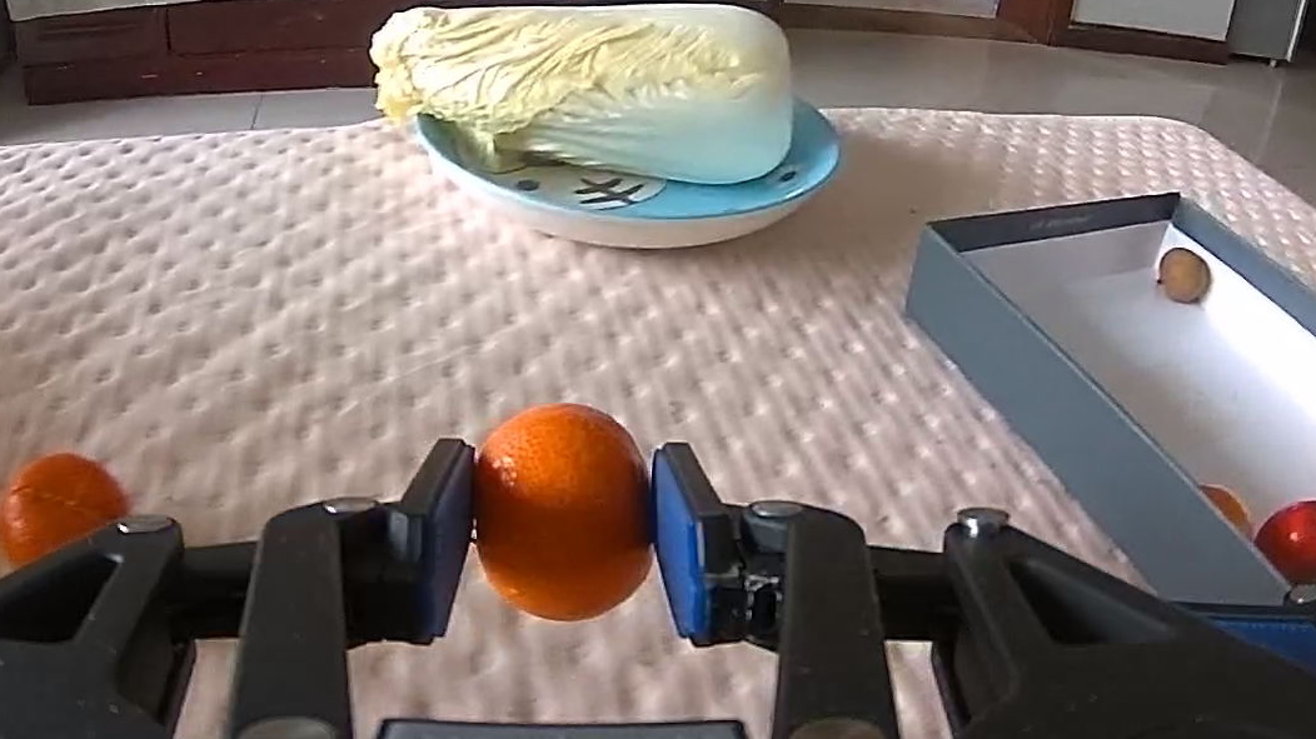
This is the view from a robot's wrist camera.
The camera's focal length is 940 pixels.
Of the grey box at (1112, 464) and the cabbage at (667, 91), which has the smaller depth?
grey box
